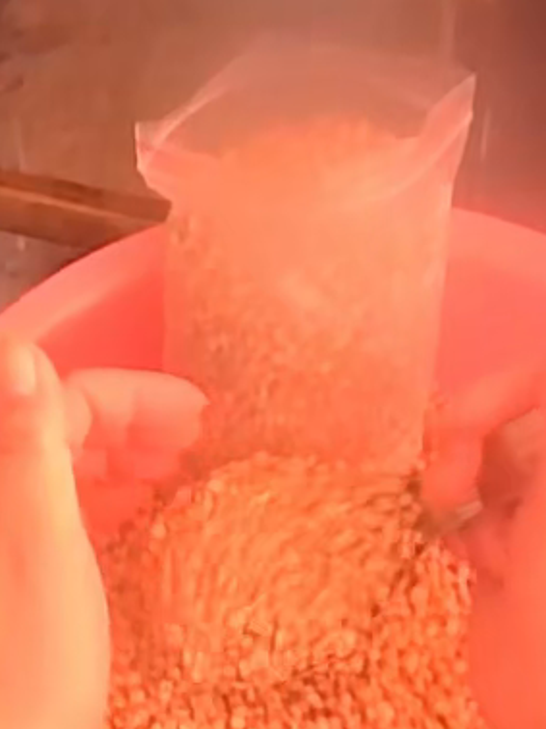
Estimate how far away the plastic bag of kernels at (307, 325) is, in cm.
35.7
